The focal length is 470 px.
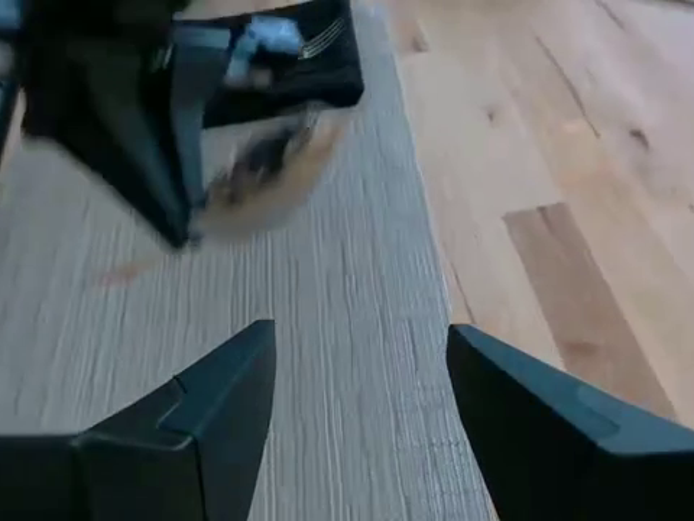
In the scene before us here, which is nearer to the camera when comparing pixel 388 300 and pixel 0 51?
pixel 0 51

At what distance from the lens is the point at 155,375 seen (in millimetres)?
302

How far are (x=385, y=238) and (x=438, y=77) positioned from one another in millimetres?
165

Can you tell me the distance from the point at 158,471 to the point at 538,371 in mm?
62

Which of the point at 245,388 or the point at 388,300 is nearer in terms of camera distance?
the point at 245,388

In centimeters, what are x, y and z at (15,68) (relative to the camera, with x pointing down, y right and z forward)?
(-7.1, -12.3, 16.6)

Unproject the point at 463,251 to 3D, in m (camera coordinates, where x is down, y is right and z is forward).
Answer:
(-0.006, 0.078, 0.321)

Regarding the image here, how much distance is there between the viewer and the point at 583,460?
0.203 ft

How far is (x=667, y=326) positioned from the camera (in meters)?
0.283

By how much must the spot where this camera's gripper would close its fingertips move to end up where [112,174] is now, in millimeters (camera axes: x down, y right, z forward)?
(-55, -104, 83)

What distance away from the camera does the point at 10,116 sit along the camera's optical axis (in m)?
0.450

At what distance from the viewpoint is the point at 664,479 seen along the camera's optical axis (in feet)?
0.164

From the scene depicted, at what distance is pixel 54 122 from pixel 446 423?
0.245m

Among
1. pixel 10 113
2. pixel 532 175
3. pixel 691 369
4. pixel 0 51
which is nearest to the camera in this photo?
pixel 0 51

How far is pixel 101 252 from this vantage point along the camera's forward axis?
356mm

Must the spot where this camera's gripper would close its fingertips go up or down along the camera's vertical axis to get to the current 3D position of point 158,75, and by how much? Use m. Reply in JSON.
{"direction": "up", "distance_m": 0.096}

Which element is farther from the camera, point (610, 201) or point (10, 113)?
point (10, 113)

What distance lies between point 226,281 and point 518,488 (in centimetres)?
27.7

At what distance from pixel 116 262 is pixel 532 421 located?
0.344 m

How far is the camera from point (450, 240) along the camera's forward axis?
1.068ft

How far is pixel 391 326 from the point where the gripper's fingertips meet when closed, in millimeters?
194

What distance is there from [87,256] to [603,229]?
0.375 meters

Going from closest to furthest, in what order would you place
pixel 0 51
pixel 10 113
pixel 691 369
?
pixel 0 51
pixel 691 369
pixel 10 113

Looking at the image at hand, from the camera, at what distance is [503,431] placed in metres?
0.081

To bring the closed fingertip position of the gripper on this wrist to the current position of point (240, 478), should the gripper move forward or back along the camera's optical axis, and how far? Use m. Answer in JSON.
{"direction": "back", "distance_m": 0.034}

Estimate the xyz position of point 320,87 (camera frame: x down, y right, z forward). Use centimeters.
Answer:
(-14.6, -2.3, 39.5)

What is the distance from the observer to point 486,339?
96 millimetres
